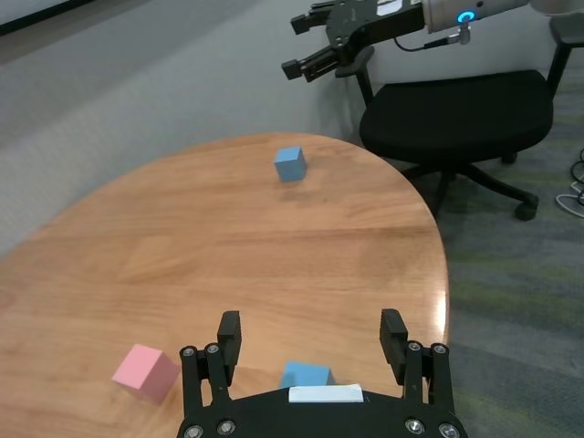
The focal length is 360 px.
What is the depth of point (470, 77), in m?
1.212
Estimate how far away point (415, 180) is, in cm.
152.6
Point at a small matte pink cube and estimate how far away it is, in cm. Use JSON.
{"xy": [147, 373], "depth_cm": 26.0}
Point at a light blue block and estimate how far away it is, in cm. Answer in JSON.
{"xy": [290, 164], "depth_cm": 43.5}
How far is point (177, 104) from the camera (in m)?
0.748
